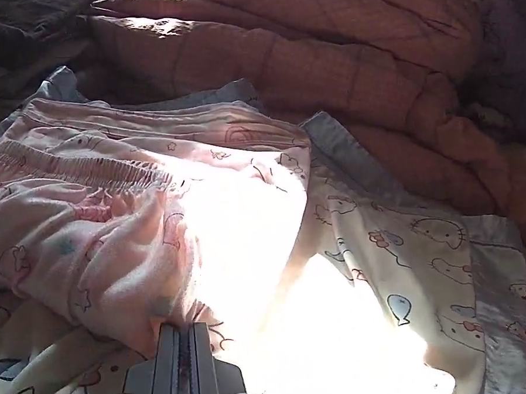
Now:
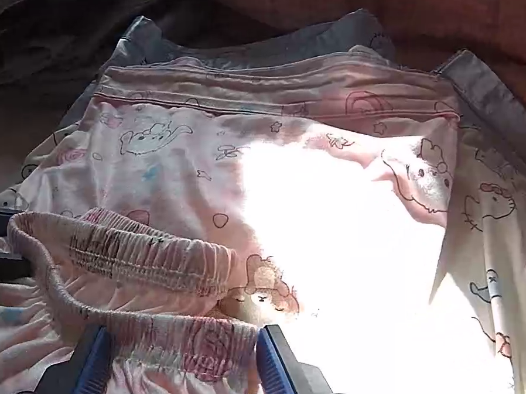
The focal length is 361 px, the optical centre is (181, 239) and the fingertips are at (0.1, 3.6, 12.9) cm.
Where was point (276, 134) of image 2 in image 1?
[171, 151]
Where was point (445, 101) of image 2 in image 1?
[301, 140]
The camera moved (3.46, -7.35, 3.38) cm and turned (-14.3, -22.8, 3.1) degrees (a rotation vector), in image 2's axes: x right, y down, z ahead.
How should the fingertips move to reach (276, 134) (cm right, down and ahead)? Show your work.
Same point in image 1: (171, 151)
Lens distortion: small
Corrected for the turn = (171, 151) rotated by (14.3, 22.8, -3.1) degrees = (320, 31)
Parallax in y = 31 − 134 = -103 px
Pixels from centre = 31 − 239 = -208 px
Depth = (focal length × move down − pixels from centre × move ahead) / parallax = (361 × (-7.35) − (-208) × 3.38) / (-103) = (-2653.35 − (-703.04)) / (-103) = -1950.31 / (-103) = 18.9 cm
Right of the camera ≈ 5.2 cm
Down from the camera ≈ -5.8 cm
From the fingertips = (right, down, depth) − fingertips = (5.2, -5.8, 18.9) − (0.1, 3.6, 12.9) = (5.1, -9.4, 6.0) cm
Between the fingers? no
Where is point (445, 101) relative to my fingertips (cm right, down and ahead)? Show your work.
Same point in image 1: (301, 140)
Lens distortion: too large to triangulate
Estimated depth ≈ 16.5 cm
Right of the camera ≈ 16.2 cm
Down from the camera ≈ -8.5 cm
From the fingertips = (right, down, depth) − fingertips = (16.2, -8.5, 16.5) − (0.1, 3.6, 12.9) = (16.1, -12.1, 3.6) cm
Between the fingers? no
